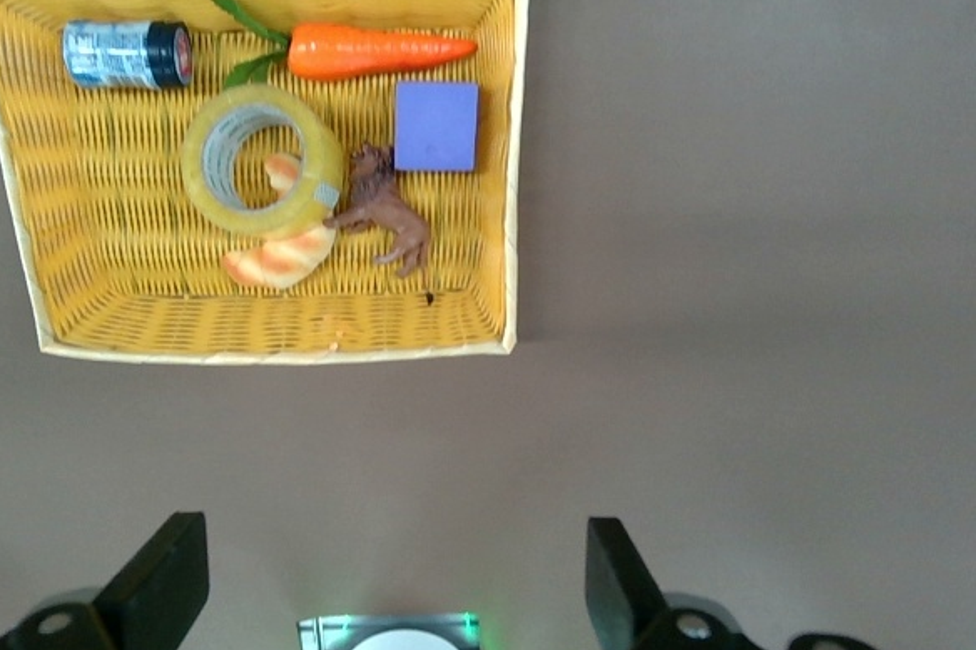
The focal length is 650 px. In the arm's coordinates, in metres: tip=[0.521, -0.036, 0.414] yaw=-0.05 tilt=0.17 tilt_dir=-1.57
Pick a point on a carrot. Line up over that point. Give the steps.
Carrot: pixel (325, 52)
Spot straight below the gripper: (422, 235)
Error right in the image ≈ -0.069 m
Error up in the image ≈ 0.142 m
Image right, in the arm's axes = (cos(yaw), sin(yaw)) = (cos(-0.05), sin(-0.05)) = (0.999, -0.050)
Image up, in the arm's axes = (-sin(yaw), cos(yaw)) = (0.050, 0.999)
Move = error right * image right + error up * image up = -0.069 * (0.999, -0.050) + 0.142 * (0.050, 0.999) = (-0.062, 0.145) m
Goal = tip + move = (0.521, -0.036) + (-0.062, 0.145) = (0.459, 0.109) m
Length of the move = sqrt((-0.062)^2 + 0.145^2) = 0.158 m
Lined up to begin with (within 0.02 m)? 0.158 >= 0.02, so no
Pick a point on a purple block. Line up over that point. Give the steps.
Purple block: pixel (435, 111)
Spot straight below the gripper: (422, 235)
Error right in the image ≈ 0.012 m
Error up in the image ≈ 0.099 m
Image right, in the arm's axes = (cos(yaw), sin(yaw)) = (cos(-0.05), sin(-0.05)) = (0.999, -0.050)
Image up, in the arm's axes = (-sin(yaw), cos(yaw)) = (0.050, 0.999)
Move = error right * image right + error up * image up = 0.012 * (0.999, -0.050) + 0.099 * (0.050, 0.999) = (0.017, 0.098) m
Goal = tip + move = (0.521, -0.036) + (0.017, 0.098) = (0.538, 0.062) m
Length of the move = sqrt(0.017^2 + 0.098^2) = 0.099 m
Lined up to begin with (within 0.02 m)? 0.099 >= 0.02, so no
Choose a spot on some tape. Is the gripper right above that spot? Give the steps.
Tape: pixel (243, 111)
Spot straight below the gripper: (422, 235)
Error right in the image ≈ -0.132 m
Error up in the image ≈ 0.102 m
Image right, in the arm's axes = (cos(yaw), sin(yaw)) = (cos(-0.05), sin(-0.05)) = (0.999, -0.050)
Image up, in the arm's axes = (-sin(yaw), cos(yaw)) = (0.050, 0.999)
Move = error right * image right + error up * image up = -0.132 * (0.999, -0.050) + 0.102 * (0.050, 0.999) = (-0.127, 0.108) m
Goal = tip + move = (0.521, -0.036) + (-0.127, 0.108) = (0.394, 0.072) m
Length of the move = sqrt((-0.127)^2 + 0.108^2) = 0.167 m
Lined up (within 0.02 m)? 0.167 >= 0.02, so no
